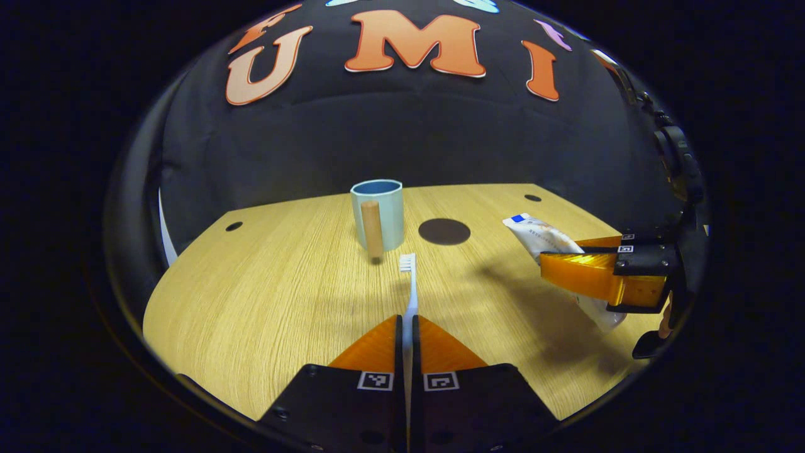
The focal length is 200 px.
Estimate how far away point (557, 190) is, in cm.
66.2
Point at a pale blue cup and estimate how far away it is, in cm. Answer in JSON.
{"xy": [385, 212], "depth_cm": 30.2}
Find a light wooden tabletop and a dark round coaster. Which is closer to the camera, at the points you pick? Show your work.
Light wooden tabletop: pixel (283, 295), depth ≈ 25.4 cm
Dark round coaster: pixel (444, 231), depth ≈ 39.1 cm
Comparison: 25.4 < 39.1
Closer: light wooden tabletop
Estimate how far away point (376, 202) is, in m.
0.265
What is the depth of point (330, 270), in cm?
30.5
